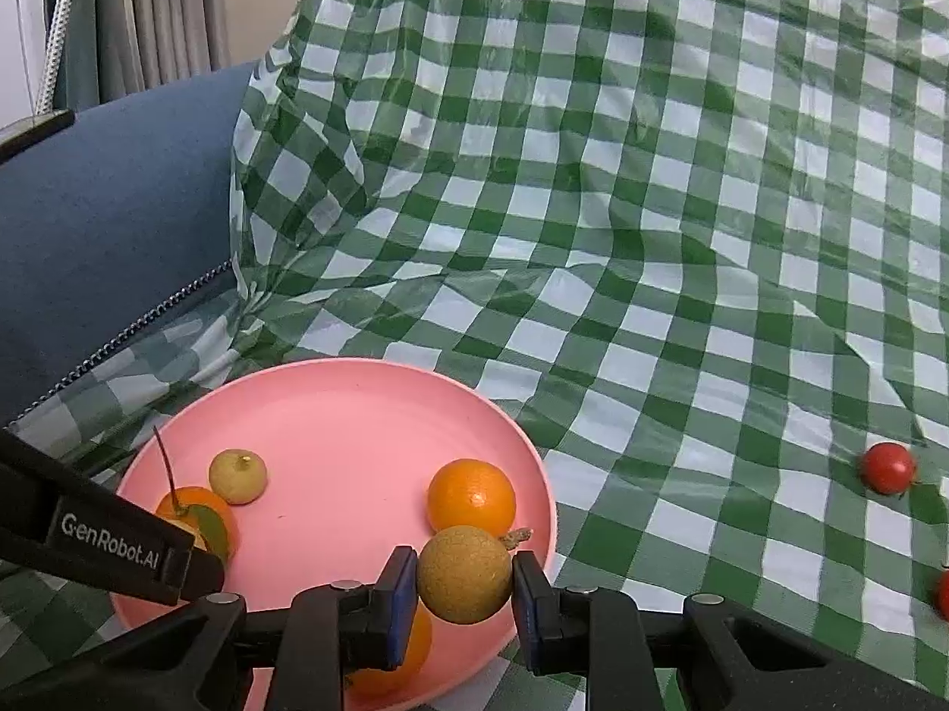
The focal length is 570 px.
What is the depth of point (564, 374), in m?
0.34
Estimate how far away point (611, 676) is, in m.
0.07
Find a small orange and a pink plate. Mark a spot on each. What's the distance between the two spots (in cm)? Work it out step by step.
Small orange: at (469, 491), depth ~ 23.2 cm
Pink plate: at (351, 440), depth ~ 28.4 cm
Difference across the image ~ 6.3 cm
Depth difference = 28.4 - 23.2 = 5.2 cm
Distance = sqrt(difference across the image**2 + depth difference**2) = sqrt(6.3**2 + 5.2**2) = 8.2 cm
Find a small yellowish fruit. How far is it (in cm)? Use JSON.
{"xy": [237, 474], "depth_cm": 24.4}
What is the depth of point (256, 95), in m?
0.36
